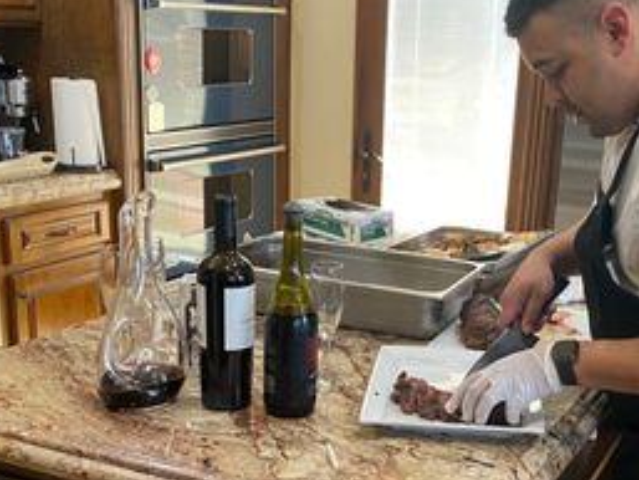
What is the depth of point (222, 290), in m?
1.339
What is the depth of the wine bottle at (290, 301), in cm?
137.2
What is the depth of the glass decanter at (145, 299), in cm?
142.6
